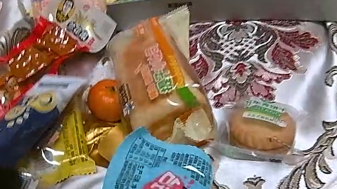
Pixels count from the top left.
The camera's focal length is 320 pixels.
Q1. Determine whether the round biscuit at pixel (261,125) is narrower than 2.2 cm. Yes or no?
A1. No

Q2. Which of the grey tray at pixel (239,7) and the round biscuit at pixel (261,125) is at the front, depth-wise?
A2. round biscuit

